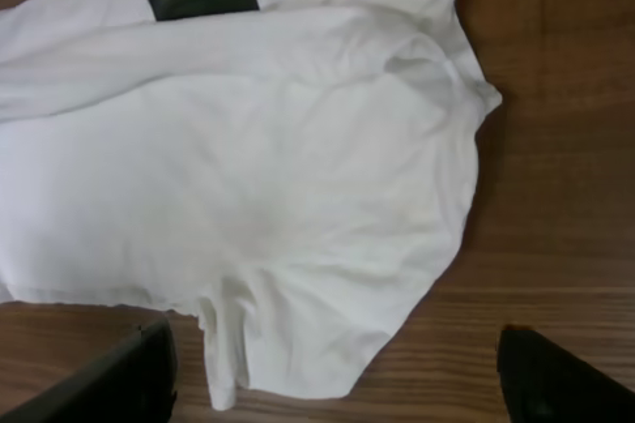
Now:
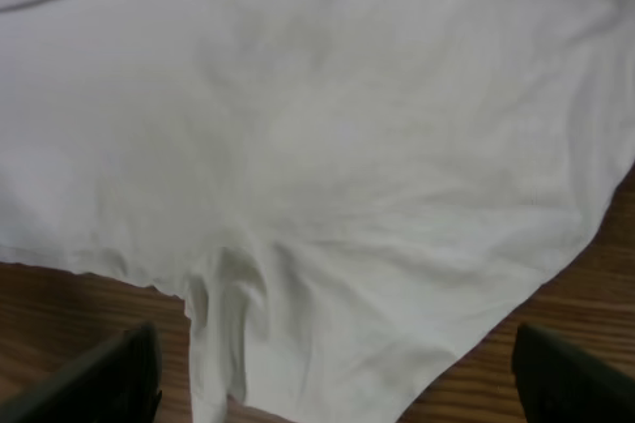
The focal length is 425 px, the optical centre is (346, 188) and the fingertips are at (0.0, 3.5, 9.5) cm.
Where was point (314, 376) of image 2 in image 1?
[296, 360]
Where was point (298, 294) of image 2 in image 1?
[279, 302]
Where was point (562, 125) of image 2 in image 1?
[431, 180]
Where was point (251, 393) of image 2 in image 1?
[252, 379]
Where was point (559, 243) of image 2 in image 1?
[440, 253]
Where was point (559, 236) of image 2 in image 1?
[440, 249]
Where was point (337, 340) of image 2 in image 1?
[310, 332]
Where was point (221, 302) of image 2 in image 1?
[225, 314]
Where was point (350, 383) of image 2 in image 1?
[321, 361]
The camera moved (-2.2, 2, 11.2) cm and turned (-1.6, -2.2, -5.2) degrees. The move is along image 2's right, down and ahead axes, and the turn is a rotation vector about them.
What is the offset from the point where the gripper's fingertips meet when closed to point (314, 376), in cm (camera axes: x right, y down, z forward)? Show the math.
Same point in image 1: (296, 360)
Lens distortion: small
Without the rotation = (296, 360) rotated by (1.6, 2.2, 5.2) degrees = (298, 341)
Parallax in y = 341 - 376 = -35 px
Pixels from centre = 341 - 188 = 153 px
Depth = (focal length * move down - pixels from centre * move ahead) / parallax = (425 * 2 - 153 * 11.2) / (-35) = (850 - 1713.6) / (-35) = -863.6 / (-35) = 24.7 cm
Right of the camera = (x - centre x) * depth / focal length = (314 - 346) * 24.7 / 425 = -1.9 cm
Down from the camera = (y - centre y) * depth / focal length = (376 - 188) * 24.7 / 425 = 10.9 cm
From the fingertips = (right, down, depth) - fingertips = (-1.9, 10.9, 24.7) - (0.0, 3.5, 9.5) = (-1.9, 7.4, 15.2) cm
Between the fingers? no
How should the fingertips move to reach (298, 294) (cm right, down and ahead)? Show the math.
Same point in image 1: (279, 302)
Lens distortion: small
Without the rotation = (279, 302) rotated by (1.6, 2.2, 5.2) degrees = (287, 283)
Parallax in x = 287 - 298 = -11 px
Pixels from centre = 287 - 346 = -59 px
Depth = (focal length * move right - pixels from centre * move ahead) / parallax = (425 * (-2.2) - (-59) * 11.2) / (-11) = (-935 - (-660.8)) / (-11) = -274.2 / (-11) = 24.9 cm
Right of the camera = (x - centre x) * depth / focal length = (298 - 346) * 24.9 / 425 = -2.8 cm
Down from the camera = (y - centre y) * depth / focal length = (294 - 188) * 24.9 / 425 = 6.2 cm
From the fingertips = (right, down, depth) - fingertips = (-2.8, 6.2, 24.9) - (0.0, 3.5, 9.5) = (-2.8, 2.7, 15.4) cm
Between the fingers? no
